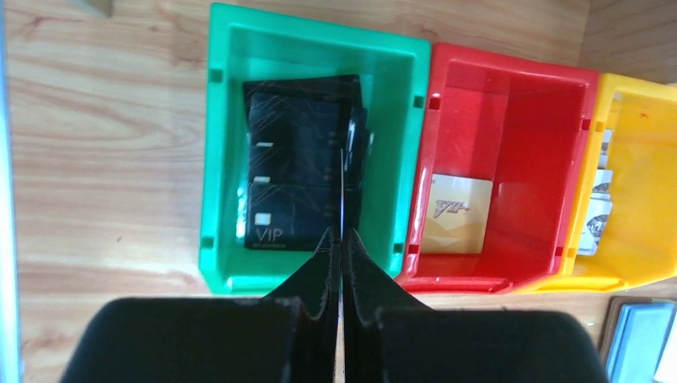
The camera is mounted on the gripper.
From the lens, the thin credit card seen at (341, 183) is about 0.27 m away.
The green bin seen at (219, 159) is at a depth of 0.18 m.
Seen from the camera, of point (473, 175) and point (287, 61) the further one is point (473, 175).
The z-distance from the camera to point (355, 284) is 0.09 m.
